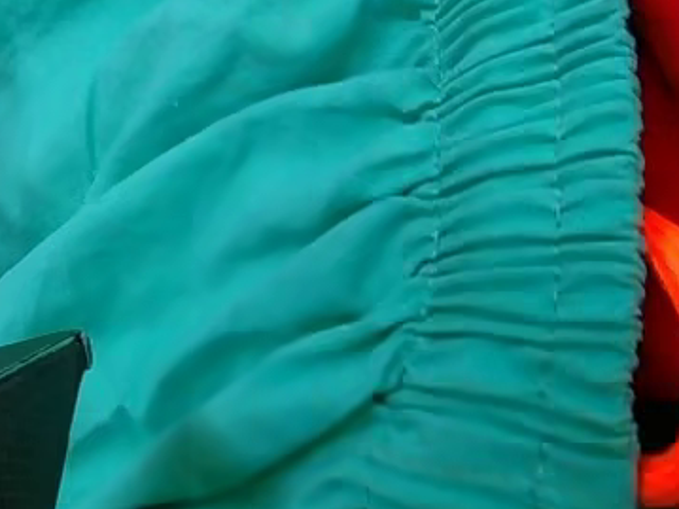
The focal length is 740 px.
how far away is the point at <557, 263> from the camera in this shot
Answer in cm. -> 7.4 centimeters
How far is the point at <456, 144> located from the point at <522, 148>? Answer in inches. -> 0.4 inches
